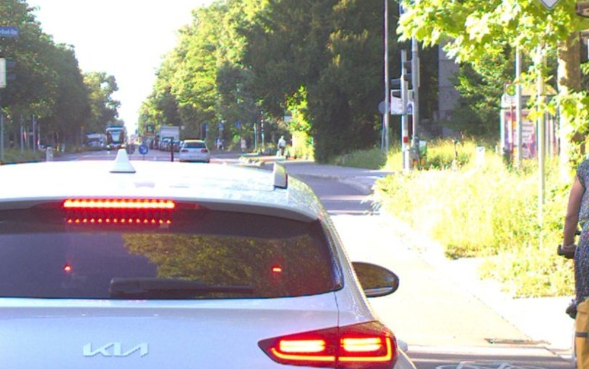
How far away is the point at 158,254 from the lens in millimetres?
6920

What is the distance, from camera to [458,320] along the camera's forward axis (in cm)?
2234

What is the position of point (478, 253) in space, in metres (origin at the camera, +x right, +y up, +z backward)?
(2.39, -0.89, -32.96)

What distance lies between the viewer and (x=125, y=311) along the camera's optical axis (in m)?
6.79

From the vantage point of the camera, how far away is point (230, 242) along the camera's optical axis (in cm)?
715

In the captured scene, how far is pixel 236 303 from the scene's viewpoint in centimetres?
683

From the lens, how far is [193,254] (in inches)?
271

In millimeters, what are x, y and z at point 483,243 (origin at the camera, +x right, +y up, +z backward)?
(2481, -767, -33331)

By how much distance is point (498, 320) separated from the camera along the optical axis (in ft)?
74.4

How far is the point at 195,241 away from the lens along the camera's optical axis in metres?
7.02

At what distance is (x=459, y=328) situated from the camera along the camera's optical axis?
21567 millimetres
